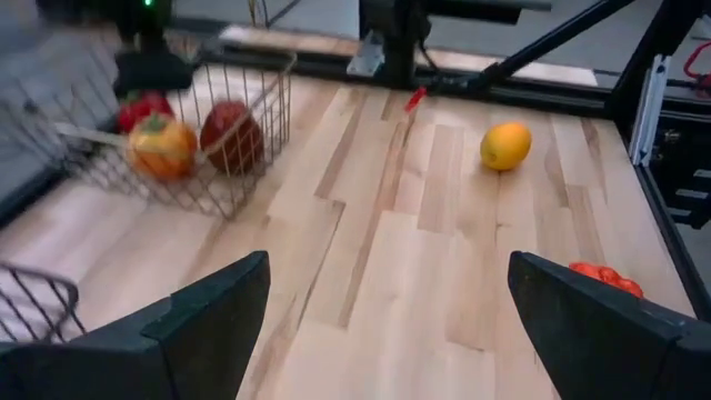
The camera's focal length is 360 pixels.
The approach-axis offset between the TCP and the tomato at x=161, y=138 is 32 centimeters.
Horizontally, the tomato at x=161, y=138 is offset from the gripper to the left.
